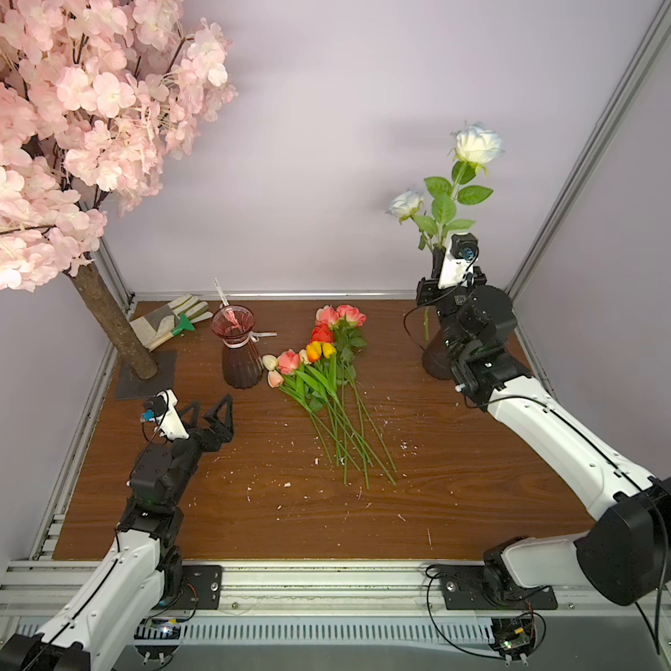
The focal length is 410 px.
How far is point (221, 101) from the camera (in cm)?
67.7
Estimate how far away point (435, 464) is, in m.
0.910
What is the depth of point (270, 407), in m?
0.994
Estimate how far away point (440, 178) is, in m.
0.683
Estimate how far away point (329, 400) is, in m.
0.980
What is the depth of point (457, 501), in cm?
85.2
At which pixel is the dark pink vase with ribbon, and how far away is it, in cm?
(242, 366), 96.5 cm
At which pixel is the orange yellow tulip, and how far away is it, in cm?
(317, 351), 105.1 cm
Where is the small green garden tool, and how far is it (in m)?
(184, 324), 1.128 m
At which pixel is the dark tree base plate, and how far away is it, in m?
(129, 387), 1.044 m
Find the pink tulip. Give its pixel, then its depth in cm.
(289, 360), 103.0 cm
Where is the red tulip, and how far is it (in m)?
(324, 332), 1.082 m
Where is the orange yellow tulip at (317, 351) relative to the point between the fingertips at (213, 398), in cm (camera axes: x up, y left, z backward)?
8.3, -22.1, -24.2
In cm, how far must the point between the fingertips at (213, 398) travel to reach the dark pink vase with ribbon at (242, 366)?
16.8
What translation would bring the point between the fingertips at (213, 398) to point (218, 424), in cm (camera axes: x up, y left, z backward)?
-2.9, -2.7, 9.1
